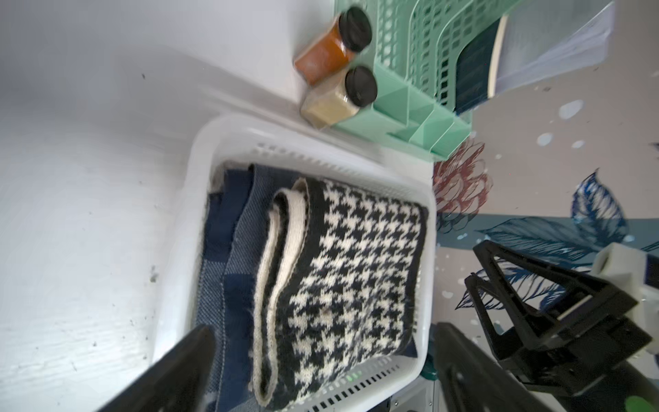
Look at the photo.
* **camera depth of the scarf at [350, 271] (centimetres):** 24.4
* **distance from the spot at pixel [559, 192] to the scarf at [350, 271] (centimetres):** 48.4
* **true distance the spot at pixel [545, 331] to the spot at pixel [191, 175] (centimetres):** 26.5
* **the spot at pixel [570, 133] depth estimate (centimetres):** 44.5
